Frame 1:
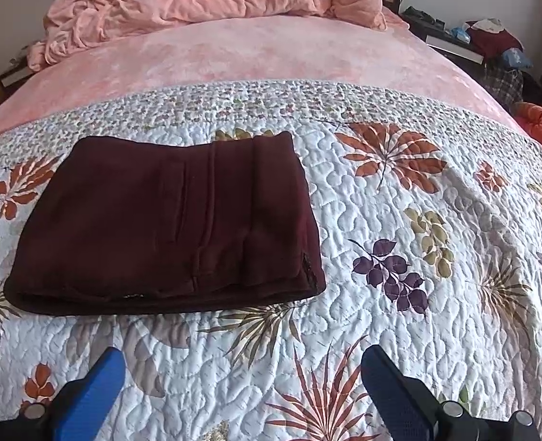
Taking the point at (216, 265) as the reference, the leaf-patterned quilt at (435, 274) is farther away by 0.08 m.
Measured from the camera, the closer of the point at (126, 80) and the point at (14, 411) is the point at (14, 411).
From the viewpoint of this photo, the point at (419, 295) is 0.26 m away.
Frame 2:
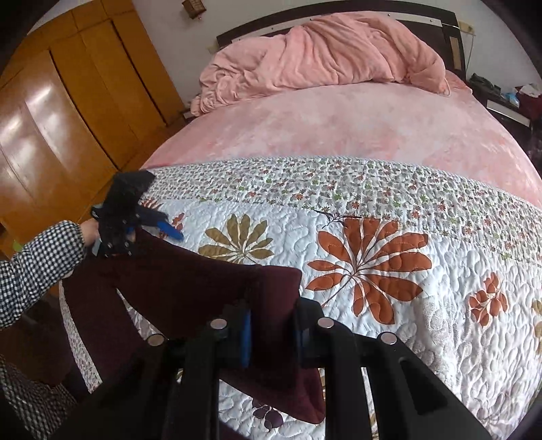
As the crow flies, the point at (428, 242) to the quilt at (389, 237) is 0.06 m.
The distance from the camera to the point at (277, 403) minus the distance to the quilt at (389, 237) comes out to -0.14 m.
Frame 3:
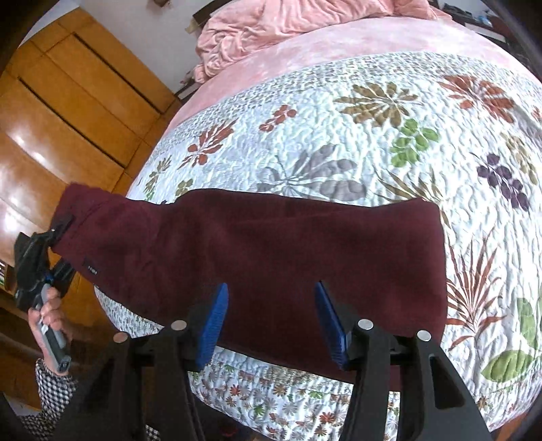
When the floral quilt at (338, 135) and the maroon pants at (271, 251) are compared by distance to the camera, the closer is the maroon pants.
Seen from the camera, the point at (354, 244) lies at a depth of 0.16 m.
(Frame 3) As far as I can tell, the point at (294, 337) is 0.15 m from the camera.
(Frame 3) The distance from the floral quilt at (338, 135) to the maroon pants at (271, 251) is 0.19 m.
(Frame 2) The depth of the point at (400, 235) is 0.24 m.
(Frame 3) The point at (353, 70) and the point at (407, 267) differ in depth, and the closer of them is the point at (407, 267).
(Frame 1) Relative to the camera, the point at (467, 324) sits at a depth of 0.24 m.
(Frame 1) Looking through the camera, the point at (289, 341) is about 0.23 m away.
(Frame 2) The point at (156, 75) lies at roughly 1.54 m from the camera.
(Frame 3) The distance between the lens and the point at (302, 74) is 0.41 m.
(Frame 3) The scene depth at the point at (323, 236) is 0.18 m.
